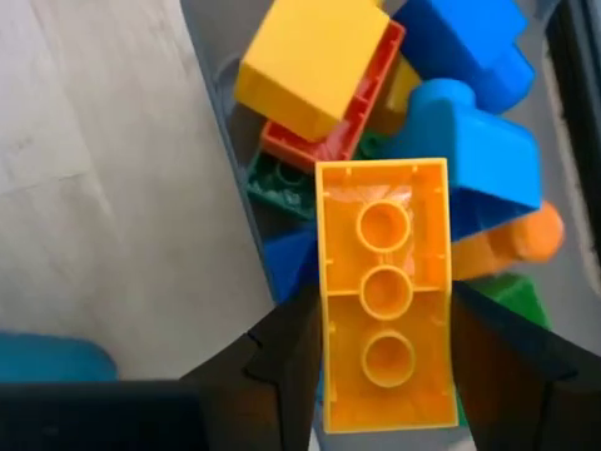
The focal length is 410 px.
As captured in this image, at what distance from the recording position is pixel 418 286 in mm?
96

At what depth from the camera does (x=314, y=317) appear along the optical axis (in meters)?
0.09

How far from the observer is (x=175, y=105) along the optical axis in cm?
18.2

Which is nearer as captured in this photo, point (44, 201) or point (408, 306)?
point (408, 306)

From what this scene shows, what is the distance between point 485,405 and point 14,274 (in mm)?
175

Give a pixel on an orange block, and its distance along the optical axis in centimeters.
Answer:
[385,301], 9.8 centimeters

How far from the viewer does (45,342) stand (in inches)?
6.55

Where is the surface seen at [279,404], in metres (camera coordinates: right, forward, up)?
(-0.003, 0.061, -0.027)

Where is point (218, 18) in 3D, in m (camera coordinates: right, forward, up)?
(-0.036, 0.186, 0.093)

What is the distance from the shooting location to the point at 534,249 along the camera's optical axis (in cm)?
15.7

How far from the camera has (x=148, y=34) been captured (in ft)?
0.59

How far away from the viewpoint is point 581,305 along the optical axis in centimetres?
23.5

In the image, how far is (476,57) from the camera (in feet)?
0.46

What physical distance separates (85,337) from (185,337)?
3.9 centimetres

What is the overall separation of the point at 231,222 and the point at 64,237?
6.6 cm

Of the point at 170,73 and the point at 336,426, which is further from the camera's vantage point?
the point at 170,73

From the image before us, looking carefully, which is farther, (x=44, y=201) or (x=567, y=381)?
(x=44, y=201)

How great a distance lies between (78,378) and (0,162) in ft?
0.29
